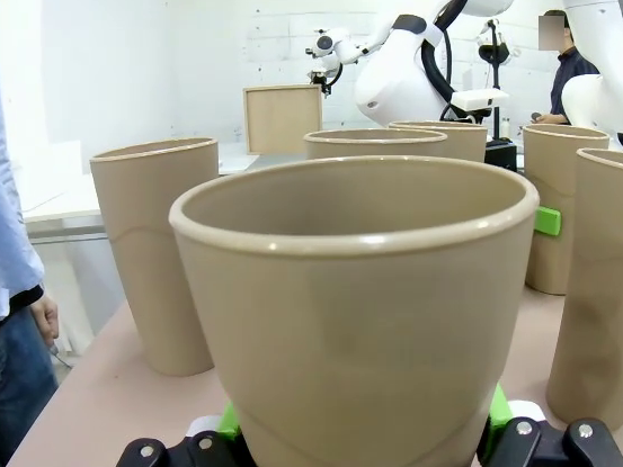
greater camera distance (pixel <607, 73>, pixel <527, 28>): Pixel <527, 28>
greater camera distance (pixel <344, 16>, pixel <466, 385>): Pixel <344, 16>
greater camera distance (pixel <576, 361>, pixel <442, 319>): Pixel <576, 361>
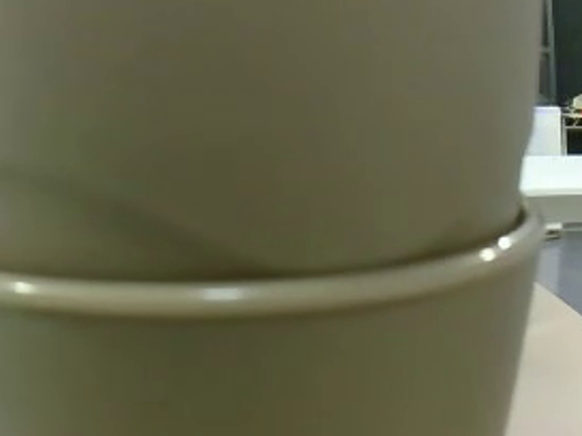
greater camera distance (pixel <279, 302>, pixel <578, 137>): Pixel <578, 137>
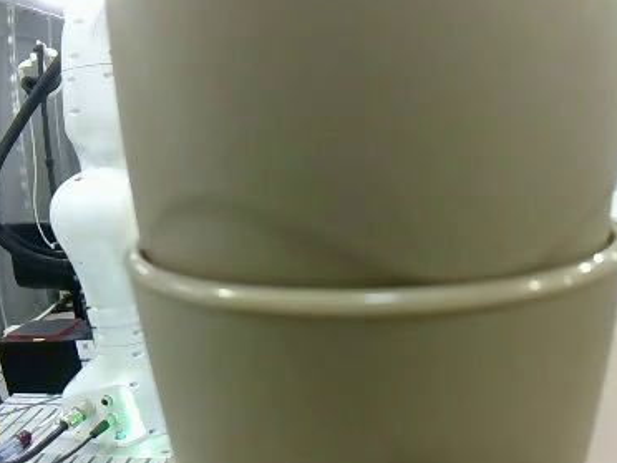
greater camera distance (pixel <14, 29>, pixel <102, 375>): Pixel <14, 29>
